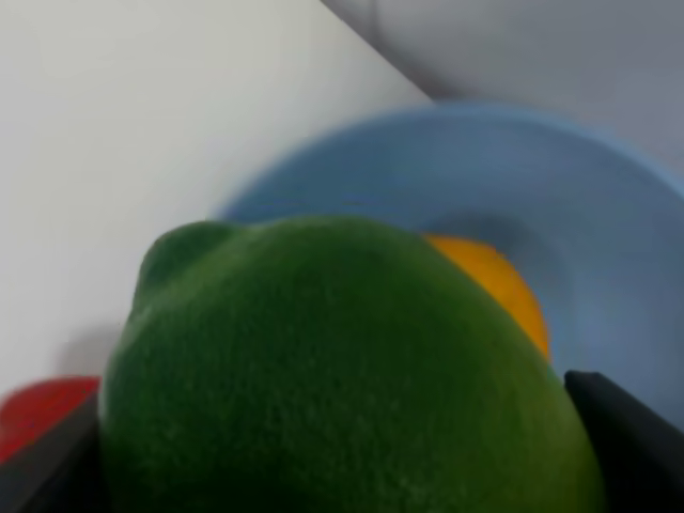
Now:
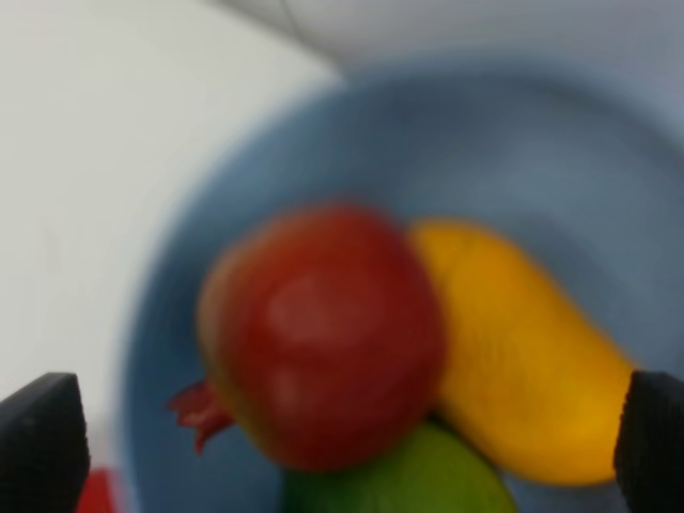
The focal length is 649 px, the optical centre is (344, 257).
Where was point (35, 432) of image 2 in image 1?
on the gripper
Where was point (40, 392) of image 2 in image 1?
on the gripper
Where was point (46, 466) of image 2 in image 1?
on the gripper
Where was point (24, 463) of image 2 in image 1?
on the gripper
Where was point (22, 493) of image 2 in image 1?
on the gripper
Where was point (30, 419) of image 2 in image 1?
on the gripper
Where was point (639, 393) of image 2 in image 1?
on the gripper
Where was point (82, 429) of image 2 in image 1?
on the gripper
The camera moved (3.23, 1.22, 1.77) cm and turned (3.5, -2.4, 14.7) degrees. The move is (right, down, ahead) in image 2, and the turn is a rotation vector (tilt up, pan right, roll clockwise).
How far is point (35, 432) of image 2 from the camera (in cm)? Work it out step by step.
Match in image 1: it moves with the camera, so can't triangulate
Depth ≈ 10.0 cm
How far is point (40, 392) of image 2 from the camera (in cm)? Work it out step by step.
Match in image 1: it moves with the camera, so can't triangulate
Depth ≈ 10.6 cm
